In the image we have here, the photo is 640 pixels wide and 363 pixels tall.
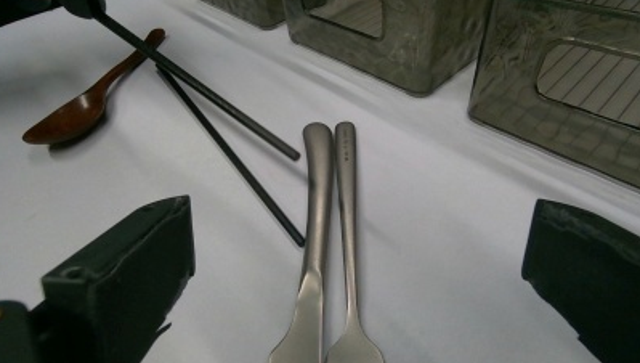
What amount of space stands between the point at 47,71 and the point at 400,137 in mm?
354

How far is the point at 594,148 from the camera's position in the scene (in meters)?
0.169

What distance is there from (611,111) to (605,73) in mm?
41

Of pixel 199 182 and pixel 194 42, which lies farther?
pixel 194 42

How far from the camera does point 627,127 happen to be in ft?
0.503

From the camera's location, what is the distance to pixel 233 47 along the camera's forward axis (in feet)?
1.058

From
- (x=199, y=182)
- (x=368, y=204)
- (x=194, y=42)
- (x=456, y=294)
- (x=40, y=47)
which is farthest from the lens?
(x=40, y=47)

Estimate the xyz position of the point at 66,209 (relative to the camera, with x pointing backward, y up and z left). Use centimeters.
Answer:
(-21.0, -1.7, 15.3)

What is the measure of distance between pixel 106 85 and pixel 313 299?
0.844 feet

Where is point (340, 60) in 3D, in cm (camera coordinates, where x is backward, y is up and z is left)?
(-27.5, 9.6, -1.6)

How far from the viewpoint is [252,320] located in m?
0.148

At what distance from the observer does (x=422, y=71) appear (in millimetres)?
222

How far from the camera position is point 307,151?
213 mm

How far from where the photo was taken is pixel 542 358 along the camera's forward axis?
0.124m

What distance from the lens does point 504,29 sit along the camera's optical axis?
170mm

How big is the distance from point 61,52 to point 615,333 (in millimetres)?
480

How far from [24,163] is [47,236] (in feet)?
0.287

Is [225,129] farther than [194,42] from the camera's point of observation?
No

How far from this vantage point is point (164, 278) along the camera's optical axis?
0.239 ft

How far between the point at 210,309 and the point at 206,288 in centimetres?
1.1

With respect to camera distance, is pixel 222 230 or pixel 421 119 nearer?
pixel 222 230

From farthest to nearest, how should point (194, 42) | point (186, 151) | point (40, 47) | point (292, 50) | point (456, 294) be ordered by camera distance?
1. point (40, 47)
2. point (194, 42)
3. point (292, 50)
4. point (186, 151)
5. point (456, 294)

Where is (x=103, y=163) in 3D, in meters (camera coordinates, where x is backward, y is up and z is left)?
(-0.236, 0.013, 0.147)
